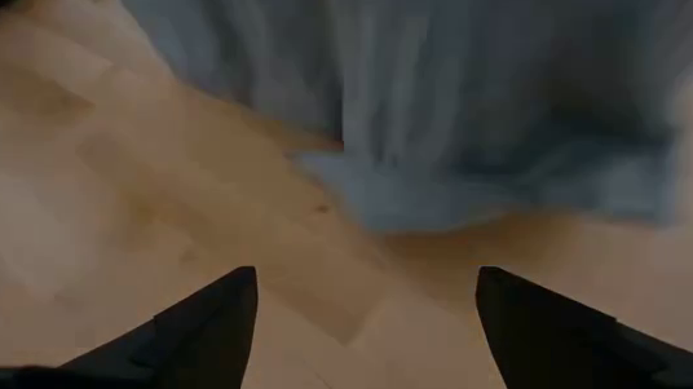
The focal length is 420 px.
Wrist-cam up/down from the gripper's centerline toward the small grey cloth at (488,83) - Up
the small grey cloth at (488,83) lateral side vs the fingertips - Right
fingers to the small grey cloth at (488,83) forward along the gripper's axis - 104 millimetres
